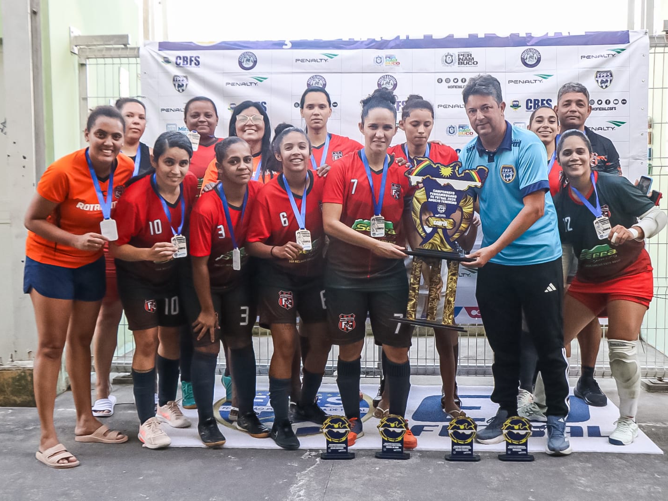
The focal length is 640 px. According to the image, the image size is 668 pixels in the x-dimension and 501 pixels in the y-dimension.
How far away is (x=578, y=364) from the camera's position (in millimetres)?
5845

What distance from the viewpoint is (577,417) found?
4.41 meters

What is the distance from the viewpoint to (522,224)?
3632 millimetres

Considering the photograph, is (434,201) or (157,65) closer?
(434,201)

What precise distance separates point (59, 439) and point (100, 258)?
1212 mm

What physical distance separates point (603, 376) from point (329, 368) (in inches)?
90.9

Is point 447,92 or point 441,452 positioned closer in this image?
point 441,452

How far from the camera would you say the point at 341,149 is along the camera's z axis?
4.89m

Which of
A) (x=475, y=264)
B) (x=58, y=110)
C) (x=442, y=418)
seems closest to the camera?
(x=475, y=264)

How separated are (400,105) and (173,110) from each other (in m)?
1.84

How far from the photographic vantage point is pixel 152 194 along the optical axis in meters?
3.76

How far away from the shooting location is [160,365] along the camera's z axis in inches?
168

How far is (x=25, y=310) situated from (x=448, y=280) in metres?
3.33

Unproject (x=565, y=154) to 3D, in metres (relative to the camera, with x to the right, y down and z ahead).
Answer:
(1.42, -0.59, 3.90)

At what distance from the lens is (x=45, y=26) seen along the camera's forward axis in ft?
16.9

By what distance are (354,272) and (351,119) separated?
176 centimetres

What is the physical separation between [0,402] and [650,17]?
703 centimetres

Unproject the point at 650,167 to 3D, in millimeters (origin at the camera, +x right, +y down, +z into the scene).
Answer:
(2487, -651, 4977)

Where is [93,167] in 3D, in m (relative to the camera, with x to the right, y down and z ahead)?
(-1.39, -0.48, 3.68)

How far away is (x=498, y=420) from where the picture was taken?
13.0 feet

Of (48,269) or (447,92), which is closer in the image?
(48,269)

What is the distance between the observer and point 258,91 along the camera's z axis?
513cm

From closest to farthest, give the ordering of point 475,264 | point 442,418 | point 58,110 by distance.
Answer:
1. point 475,264
2. point 442,418
3. point 58,110
